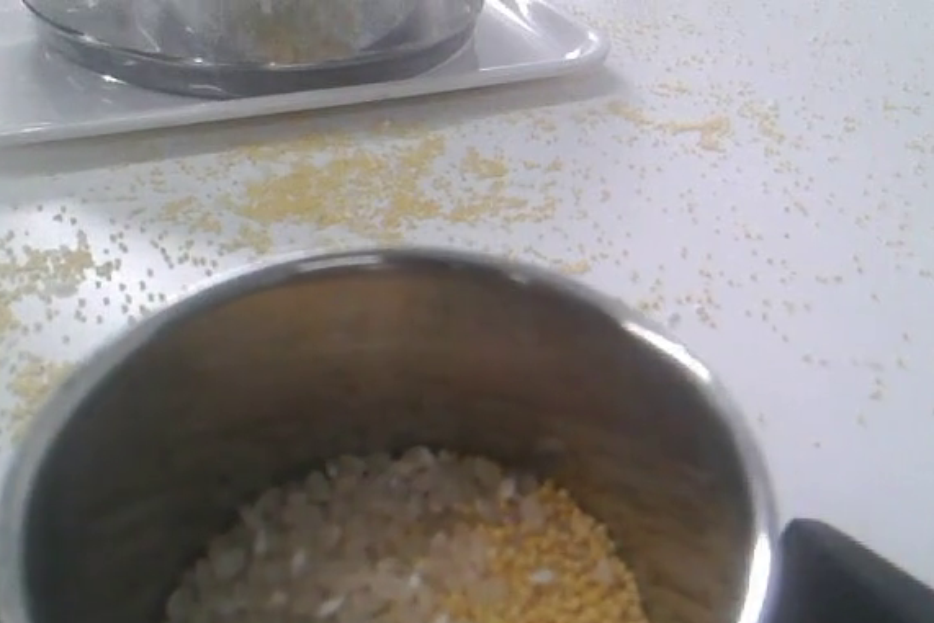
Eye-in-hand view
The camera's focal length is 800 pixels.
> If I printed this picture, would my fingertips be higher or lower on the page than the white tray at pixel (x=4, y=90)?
Lower.
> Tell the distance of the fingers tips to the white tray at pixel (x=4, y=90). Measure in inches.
11 in.
